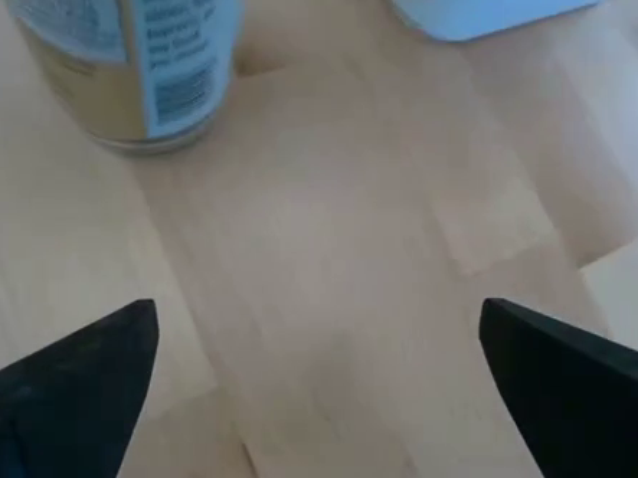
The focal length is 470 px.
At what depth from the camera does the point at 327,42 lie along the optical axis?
0.604 ft

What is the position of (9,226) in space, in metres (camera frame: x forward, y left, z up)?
(0.136, 0.095, 0.004)

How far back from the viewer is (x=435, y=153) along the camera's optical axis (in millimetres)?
184

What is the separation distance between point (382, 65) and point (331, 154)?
0.046 m

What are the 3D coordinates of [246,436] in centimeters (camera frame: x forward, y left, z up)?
(13.9, 2.2, -6.0)

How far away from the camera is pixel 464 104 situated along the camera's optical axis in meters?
0.194

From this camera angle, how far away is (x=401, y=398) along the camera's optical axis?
0.155 metres

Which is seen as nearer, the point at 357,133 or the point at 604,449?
the point at 604,449

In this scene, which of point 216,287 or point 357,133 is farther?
point 357,133

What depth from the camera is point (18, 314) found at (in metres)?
0.131

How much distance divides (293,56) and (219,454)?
14.1 centimetres

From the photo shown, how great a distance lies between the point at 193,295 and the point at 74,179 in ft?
0.177

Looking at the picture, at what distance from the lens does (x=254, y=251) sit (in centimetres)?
15.5

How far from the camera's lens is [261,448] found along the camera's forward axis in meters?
0.140

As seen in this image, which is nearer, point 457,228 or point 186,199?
point 186,199

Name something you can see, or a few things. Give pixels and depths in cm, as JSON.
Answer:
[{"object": "jar", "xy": [128, 55], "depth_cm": 10.3}]

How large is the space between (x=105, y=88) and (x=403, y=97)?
115mm

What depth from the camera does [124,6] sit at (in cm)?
9.1
